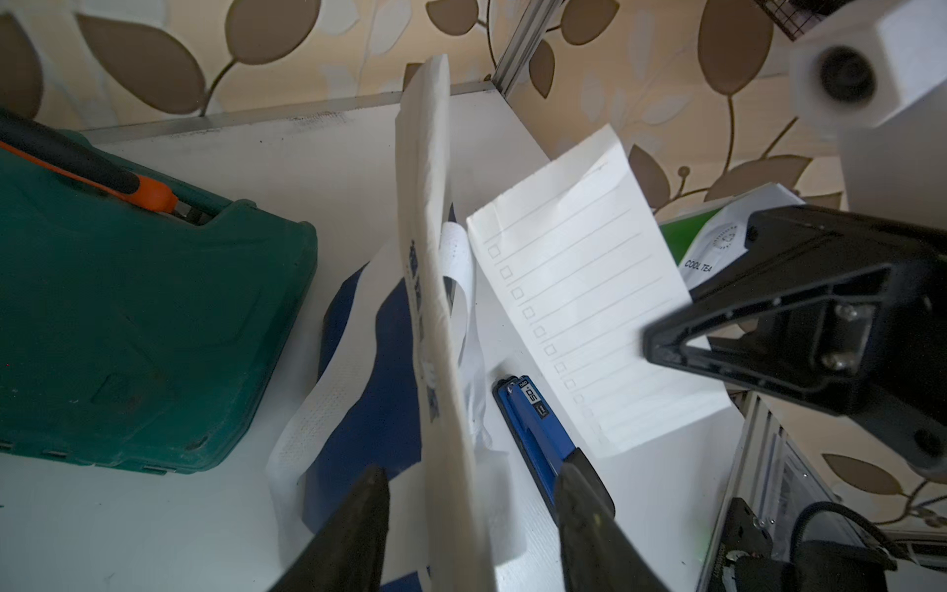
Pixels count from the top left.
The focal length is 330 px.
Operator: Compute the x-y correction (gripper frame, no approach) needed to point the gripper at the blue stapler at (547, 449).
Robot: 0.074 m to the right, 0.187 m down
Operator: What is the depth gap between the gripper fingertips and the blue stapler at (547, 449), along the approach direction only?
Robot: 0.165 m
